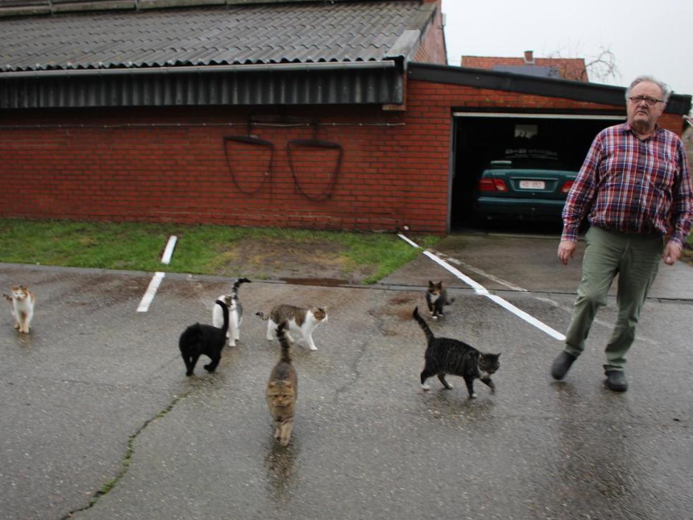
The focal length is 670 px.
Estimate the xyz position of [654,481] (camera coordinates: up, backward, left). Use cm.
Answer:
(-123, -378, -171)

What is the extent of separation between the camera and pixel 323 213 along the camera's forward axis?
11768mm

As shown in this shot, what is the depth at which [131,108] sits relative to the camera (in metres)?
12.1

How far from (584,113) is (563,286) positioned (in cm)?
396

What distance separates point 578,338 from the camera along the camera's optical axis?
5.16 meters

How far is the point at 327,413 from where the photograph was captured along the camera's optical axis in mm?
4586

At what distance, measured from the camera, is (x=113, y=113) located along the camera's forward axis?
12218 millimetres

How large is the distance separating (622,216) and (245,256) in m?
6.09

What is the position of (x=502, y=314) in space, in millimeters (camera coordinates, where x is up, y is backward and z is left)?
(-585, -7227, -1667)

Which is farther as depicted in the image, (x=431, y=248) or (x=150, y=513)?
(x=431, y=248)

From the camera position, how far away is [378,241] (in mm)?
10870

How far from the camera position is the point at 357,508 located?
11.1ft

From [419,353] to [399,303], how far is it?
178 centimetres

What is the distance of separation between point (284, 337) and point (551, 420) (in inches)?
74.2

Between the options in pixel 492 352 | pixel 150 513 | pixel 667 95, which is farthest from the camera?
pixel 492 352

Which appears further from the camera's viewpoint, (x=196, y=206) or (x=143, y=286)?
(x=196, y=206)

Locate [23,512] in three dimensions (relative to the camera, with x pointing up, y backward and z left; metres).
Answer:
(-1.26, -3.24, 1.61)

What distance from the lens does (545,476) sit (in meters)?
3.78

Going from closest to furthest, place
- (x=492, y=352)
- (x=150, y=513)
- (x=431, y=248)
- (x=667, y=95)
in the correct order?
(x=150, y=513) → (x=667, y=95) → (x=492, y=352) → (x=431, y=248)

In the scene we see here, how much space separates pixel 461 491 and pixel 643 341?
11.7ft

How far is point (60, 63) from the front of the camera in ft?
39.6

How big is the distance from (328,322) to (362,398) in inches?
81.9

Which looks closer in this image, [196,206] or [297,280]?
[297,280]
